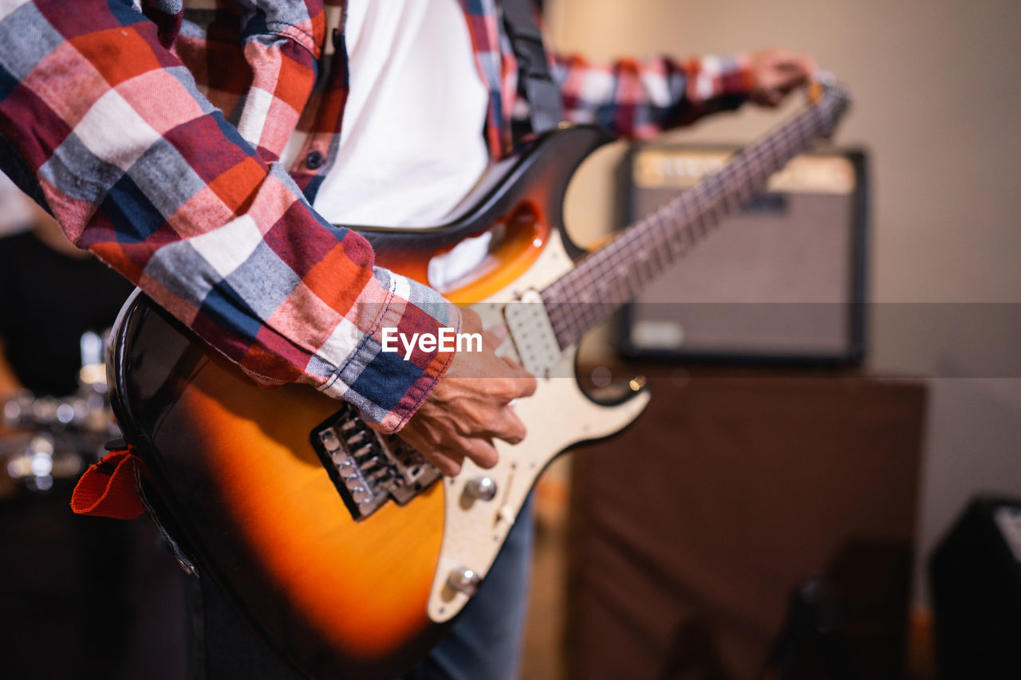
For the guitar amplifier near x=755, y=265, the width is forty-two centimetres.
Of the guitar amplifier near x=755, y=265 and the tremolo bridge, the one nearer the lens is the tremolo bridge.
Of the shirt cuff near x=391, y=353 and the electric guitar near x=371, y=493, the one sitting further away is the electric guitar.
The length of the tremolo bridge is about nine centimetres.
For the electric guitar near x=371, y=493, the width is thirty-three centimetres.
The tremolo bridge is approximately six centimetres in width.
